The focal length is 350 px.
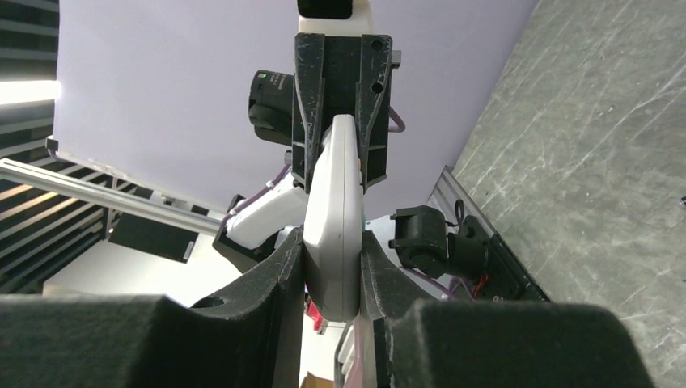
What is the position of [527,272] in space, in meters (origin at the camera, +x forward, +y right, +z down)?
(0.446, 0.227, 0.103)

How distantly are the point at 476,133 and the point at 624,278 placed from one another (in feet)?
1.41

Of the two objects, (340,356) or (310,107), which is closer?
(310,107)

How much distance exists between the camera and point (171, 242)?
3.103 feet

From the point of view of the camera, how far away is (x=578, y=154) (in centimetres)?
42.3

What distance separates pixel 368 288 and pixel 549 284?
1.314 feet

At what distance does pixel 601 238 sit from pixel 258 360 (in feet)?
1.33

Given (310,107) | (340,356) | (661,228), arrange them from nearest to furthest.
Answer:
(310,107) < (661,228) < (340,356)

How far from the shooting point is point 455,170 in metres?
0.75

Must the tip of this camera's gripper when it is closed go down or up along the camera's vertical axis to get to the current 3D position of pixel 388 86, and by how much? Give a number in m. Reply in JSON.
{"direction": "up", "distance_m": 0.091}

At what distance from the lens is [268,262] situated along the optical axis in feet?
0.34

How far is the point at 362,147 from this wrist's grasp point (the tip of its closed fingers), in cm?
8.7

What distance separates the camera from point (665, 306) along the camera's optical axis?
11.14 inches

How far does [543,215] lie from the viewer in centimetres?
45.0

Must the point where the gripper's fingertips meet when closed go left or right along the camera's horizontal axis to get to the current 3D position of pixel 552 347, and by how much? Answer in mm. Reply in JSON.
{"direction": "right", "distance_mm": 23}

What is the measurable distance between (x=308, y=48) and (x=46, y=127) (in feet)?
10.81

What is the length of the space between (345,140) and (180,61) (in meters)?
0.70

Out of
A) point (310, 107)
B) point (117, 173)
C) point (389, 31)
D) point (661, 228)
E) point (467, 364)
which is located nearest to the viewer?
point (467, 364)

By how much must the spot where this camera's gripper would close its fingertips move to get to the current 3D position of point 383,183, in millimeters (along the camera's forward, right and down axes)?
(647, 84, -40)

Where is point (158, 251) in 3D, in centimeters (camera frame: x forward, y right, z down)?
(93.9, -51.5, 16.0)

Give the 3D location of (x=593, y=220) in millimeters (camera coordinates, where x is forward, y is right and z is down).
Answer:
(374, 262, 30)

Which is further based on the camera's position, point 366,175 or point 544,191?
point 544,191

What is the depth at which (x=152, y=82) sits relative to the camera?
739mm

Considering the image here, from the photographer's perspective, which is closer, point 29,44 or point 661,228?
point 661,228

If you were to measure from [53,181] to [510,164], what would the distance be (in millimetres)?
919

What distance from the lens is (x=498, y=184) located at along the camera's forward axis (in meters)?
0.57

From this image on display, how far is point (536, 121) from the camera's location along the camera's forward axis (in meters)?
0.52
